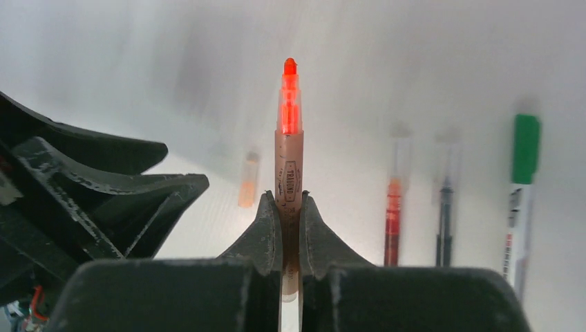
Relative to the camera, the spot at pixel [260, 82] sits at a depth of 24.7cm.
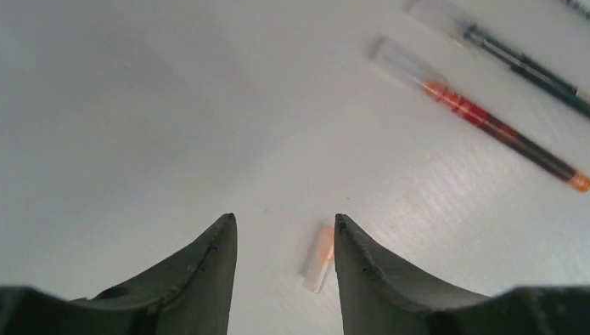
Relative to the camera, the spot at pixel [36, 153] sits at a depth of 21.1cm.
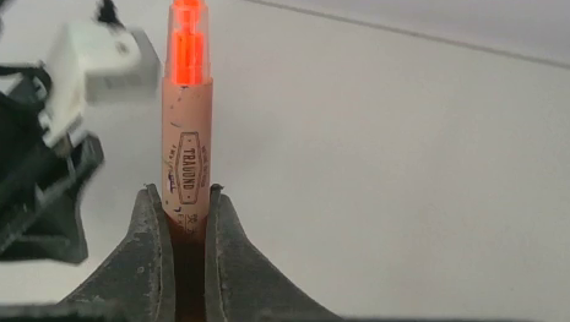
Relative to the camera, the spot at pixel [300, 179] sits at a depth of 50.8cm.
